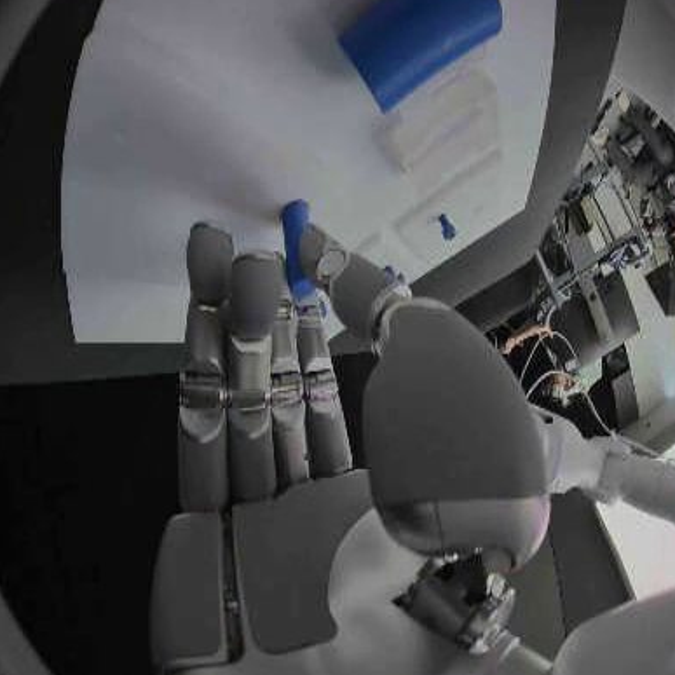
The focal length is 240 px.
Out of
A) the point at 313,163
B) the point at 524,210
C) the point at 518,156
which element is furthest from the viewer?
the point at 524,210

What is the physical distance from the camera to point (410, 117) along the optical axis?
10.9cm

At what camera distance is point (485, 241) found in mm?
323

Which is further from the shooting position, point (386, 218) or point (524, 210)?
point (524, 210)

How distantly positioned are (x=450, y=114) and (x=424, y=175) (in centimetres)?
4.8

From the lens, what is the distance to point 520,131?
0.420ft

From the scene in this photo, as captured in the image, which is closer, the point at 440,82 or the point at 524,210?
the point at 440,82

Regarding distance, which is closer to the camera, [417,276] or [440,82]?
[440,82]

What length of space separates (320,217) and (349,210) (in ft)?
0.077

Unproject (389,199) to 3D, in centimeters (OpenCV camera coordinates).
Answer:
(4.1, -8.8, 17.3)

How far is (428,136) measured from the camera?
125 millimetres

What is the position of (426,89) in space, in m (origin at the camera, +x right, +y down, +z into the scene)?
(0.046, -0.107, 0.094)

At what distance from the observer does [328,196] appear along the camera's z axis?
15.1cm

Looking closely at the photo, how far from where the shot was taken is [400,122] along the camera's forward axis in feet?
0.367

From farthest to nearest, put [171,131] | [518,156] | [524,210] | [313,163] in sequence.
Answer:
[524,210]
[518,156]
[313,163]
[171,131]

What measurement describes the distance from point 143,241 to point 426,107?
18.1 cm

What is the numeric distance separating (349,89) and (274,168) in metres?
0.053

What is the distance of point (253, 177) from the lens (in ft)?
0.385

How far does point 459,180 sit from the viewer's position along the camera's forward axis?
0.167m

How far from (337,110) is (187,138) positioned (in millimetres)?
74

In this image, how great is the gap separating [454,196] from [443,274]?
0.768 feet

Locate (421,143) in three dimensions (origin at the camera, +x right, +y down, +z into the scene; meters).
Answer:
(0.054, -0.103, 0.129)

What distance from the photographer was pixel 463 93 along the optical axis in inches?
3.86
